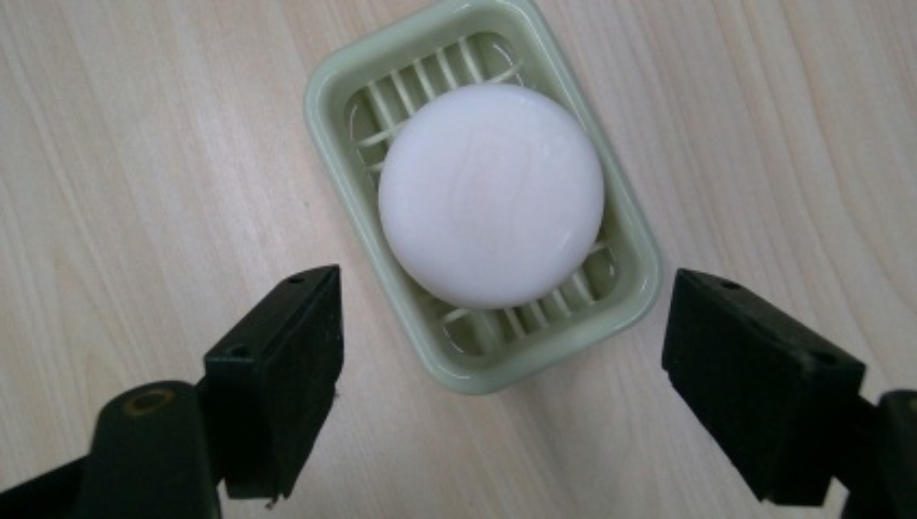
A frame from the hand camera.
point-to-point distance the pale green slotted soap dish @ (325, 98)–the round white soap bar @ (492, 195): 6.7 cm
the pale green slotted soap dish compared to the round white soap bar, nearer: The round white soap bar
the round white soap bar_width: 6.4 cm
